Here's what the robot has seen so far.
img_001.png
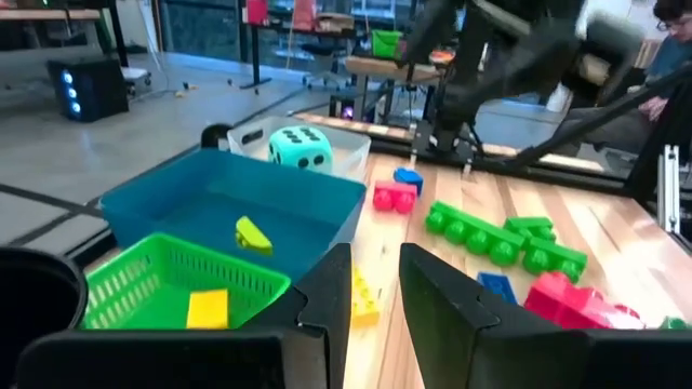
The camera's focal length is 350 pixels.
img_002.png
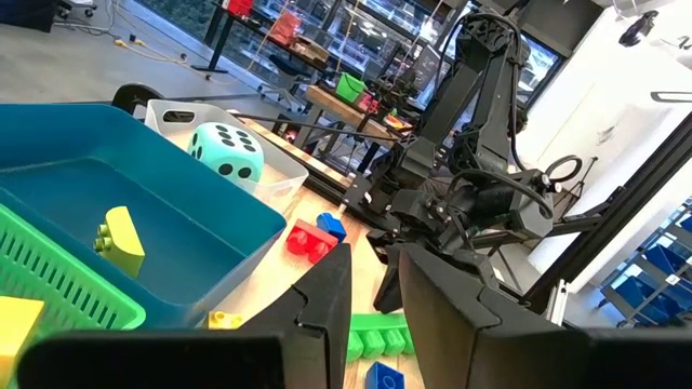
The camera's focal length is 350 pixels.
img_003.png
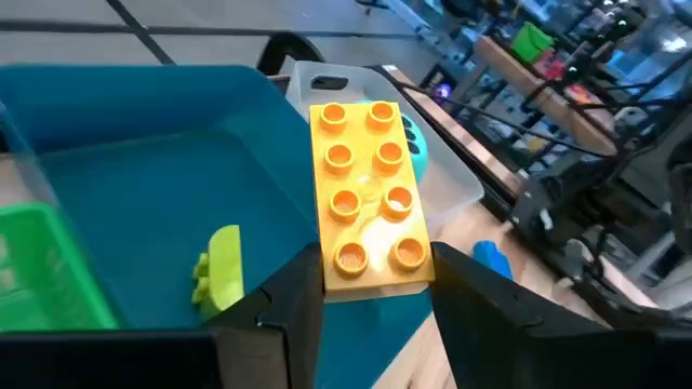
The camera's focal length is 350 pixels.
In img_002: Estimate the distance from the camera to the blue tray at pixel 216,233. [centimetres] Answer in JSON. {"value_cm": 40.6}
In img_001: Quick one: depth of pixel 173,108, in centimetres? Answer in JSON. {"value_cm": 357.0}
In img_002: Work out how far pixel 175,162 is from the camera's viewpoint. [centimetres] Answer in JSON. {"value_cm": 40.1}
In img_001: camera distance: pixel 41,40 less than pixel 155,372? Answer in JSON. {"value": false}
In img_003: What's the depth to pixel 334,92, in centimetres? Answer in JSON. {"value_cm": 40.4}
